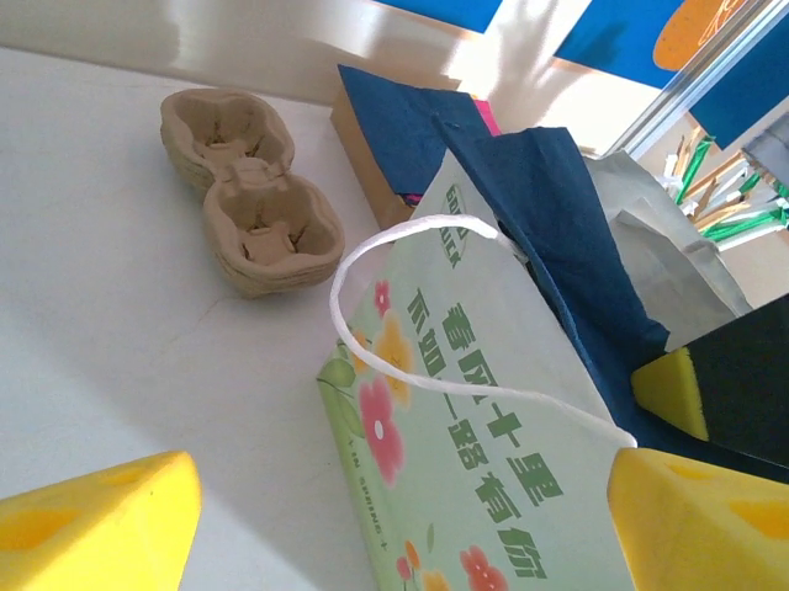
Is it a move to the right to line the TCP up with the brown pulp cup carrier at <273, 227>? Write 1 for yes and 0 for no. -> 0
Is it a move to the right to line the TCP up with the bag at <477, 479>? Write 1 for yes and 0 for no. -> 1
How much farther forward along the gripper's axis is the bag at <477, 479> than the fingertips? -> approx. 8.7 centimeters
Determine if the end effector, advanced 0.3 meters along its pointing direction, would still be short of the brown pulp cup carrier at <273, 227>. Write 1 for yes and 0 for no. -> 1
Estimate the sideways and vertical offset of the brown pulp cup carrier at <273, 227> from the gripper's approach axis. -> 11.6 centimeters left, then 6.4 centimeters down
